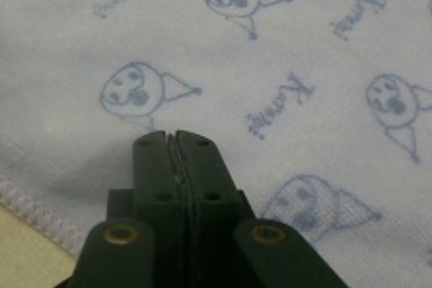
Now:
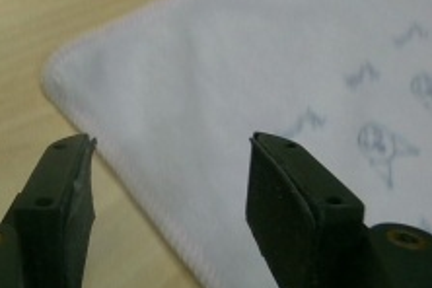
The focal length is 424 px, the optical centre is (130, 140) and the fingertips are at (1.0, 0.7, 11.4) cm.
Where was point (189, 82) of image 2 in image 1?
out of view
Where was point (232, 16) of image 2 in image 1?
out of view
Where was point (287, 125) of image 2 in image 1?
out of view
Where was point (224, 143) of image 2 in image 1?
[23, 28]
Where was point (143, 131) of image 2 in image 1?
out of view
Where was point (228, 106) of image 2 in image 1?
out of view
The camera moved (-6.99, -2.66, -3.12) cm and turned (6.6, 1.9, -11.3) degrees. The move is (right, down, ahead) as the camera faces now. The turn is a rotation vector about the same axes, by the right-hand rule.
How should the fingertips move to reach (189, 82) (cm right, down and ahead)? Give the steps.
In image 1: out of view, so can't triangulate
Depth by eye ≈ 18.1 cm
Right of the camera = (x - centre x) × depth / focal length = (189 - 130) × 18.1 / 424 = 2.5 cm
Down from the camera = (y - centre y) × depth / focal length = (82 - 140) × 18.1 / 424 = -2.5 cm
From the fingertips = (right, down, depth) - fingertips = (2.5, -2.5, 18.1) - (1.0, 0.7, 11.4) = (1.5, -3.2, 6.7) cm
Between the fingers? no
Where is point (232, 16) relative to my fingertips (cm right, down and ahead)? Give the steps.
In image 1: out of view, so can't triangulate
Depth by eye ≈ 20.6 cm
Right of the camera = (x - centre x) × depth / focal length = (232 - 130) × 20.6 / 424 = 5.0 cm
Down from the camera = (y - centre y) × depth / focal length = (16 - 140) × 20.6 / 424 = -6.0 cm
From the fingertips = (right, down, depth) - fingertips = (5.0, -6.0, 20.6) - (1.0, 0.7, 11.4) = (4.0, -6.7, 9.2) cm
Between the fingers? no
